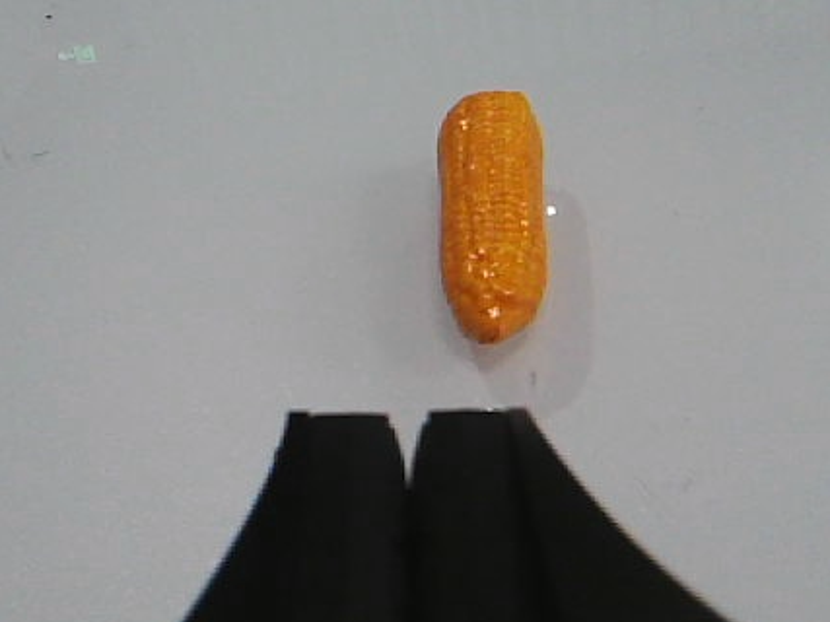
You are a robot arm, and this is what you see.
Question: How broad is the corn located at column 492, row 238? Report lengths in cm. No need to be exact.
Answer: The corn located at column 492, row 238 is approximately 4 cm in width.

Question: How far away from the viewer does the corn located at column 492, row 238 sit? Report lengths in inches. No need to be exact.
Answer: From the viewpoint of this photo, the corn located at column 492, row 238 is 13 in away.

